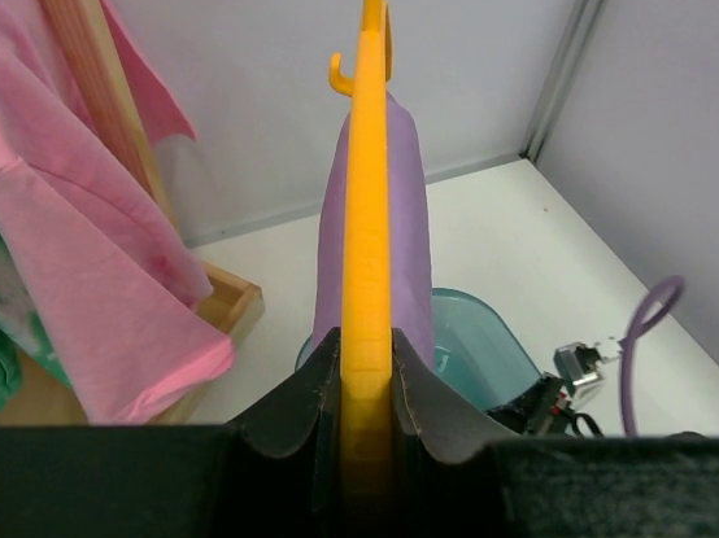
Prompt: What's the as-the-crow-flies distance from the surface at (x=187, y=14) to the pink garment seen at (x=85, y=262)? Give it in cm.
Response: 40.9 centimeters

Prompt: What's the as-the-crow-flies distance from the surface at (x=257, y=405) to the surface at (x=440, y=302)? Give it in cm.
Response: 53.1 centimeters

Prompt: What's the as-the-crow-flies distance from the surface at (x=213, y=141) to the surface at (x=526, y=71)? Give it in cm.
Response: 49.9 centimeters

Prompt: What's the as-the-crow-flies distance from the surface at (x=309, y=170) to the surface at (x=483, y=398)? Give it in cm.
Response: 41.2 centimeters

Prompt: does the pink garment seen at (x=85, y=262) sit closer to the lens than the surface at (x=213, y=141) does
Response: yes

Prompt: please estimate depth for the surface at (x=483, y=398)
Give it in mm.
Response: 609 millimeters

